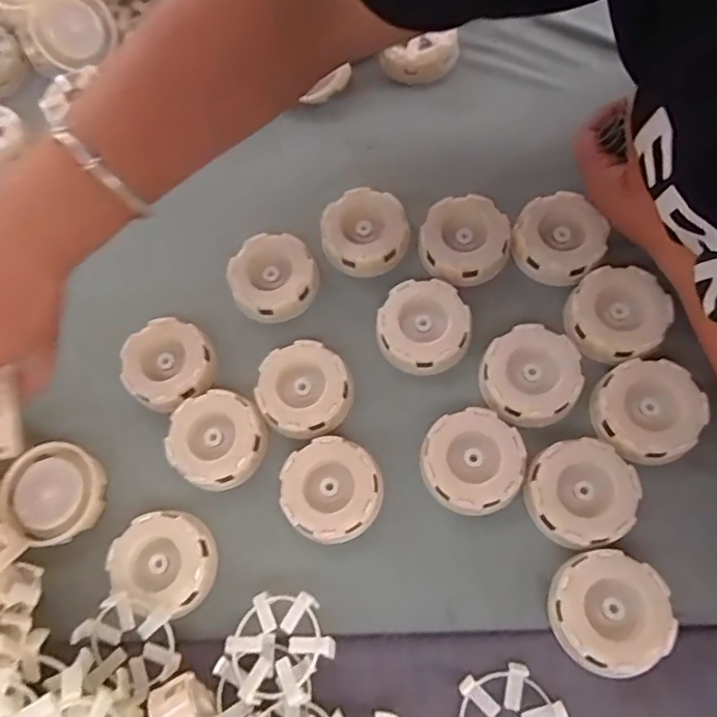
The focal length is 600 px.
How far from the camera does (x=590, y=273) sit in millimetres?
390

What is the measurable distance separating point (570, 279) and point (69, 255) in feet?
1.039

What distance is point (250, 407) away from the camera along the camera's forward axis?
390 mm

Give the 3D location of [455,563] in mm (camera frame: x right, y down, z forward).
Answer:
(59, 124, 361)

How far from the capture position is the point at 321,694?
0.334 m

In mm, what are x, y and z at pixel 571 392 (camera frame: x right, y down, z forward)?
(130, 21, 366)

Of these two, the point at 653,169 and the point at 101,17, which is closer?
the point at 653,169

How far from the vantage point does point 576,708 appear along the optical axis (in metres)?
0.317

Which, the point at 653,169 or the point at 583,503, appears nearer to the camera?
the point at 653,169

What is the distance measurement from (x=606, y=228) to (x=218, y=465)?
296mm

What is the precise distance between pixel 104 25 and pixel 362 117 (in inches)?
9.30

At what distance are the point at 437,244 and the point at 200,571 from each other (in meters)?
0.260

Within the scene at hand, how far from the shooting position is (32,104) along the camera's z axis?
52.8 centimetres

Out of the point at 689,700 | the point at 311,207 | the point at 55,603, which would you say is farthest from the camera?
the point at 311,207

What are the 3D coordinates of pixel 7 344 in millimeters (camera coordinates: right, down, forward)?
(-200, -8, 341)

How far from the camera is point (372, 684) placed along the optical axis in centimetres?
33.5

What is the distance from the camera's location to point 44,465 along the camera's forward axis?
388mm

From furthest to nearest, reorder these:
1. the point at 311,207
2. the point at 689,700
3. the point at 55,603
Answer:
the point at 311,207 > the point at 55,603 > the point at 689,700

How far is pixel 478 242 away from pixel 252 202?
0.175m

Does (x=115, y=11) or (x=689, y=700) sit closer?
(x=689, y=700)

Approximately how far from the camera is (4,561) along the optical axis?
33.3 centimetres

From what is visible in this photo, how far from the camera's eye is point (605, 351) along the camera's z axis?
37.4 cm

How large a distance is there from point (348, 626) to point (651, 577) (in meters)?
0.171
